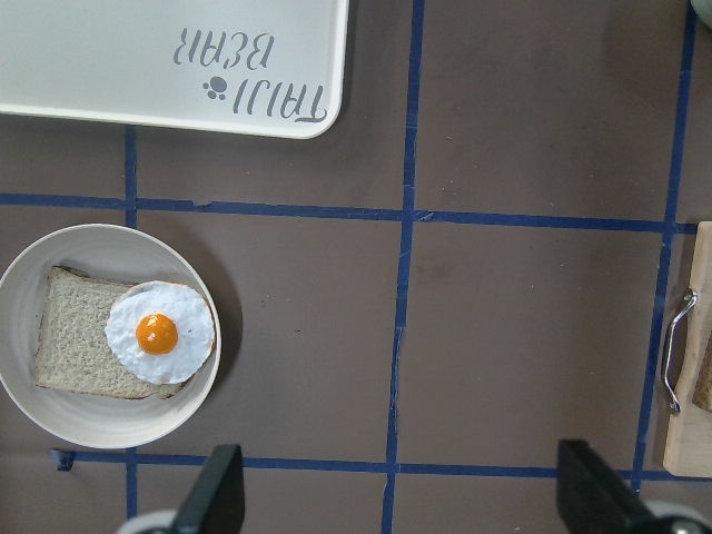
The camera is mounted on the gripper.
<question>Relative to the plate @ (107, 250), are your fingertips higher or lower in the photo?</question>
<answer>Lower.</answer>
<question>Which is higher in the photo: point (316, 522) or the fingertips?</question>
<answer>The fingertips.</answer>
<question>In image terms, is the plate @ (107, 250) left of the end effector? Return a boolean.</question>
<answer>True</answer>
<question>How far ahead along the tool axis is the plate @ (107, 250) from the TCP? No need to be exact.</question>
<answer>30 cm.</answer>
